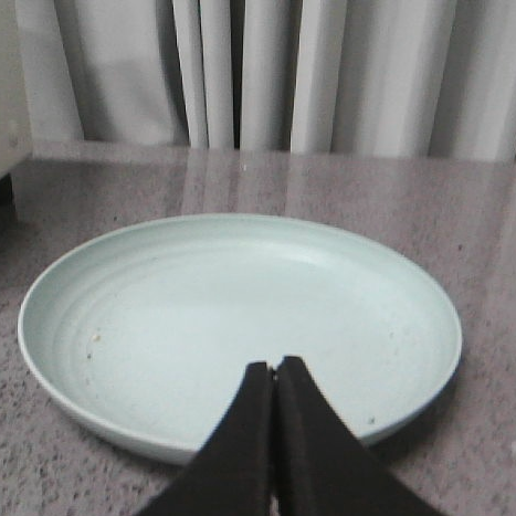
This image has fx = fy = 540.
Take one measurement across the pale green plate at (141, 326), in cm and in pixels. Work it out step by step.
Physical span ≈ 19.4 cm
Opposite edges: (25, 356), (454, 310)
Apparent span = √((454 − 25)² + (356 − 310)²) = 431 px
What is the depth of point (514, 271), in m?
0.379
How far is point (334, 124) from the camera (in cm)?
63.7
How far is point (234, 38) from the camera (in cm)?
58.0
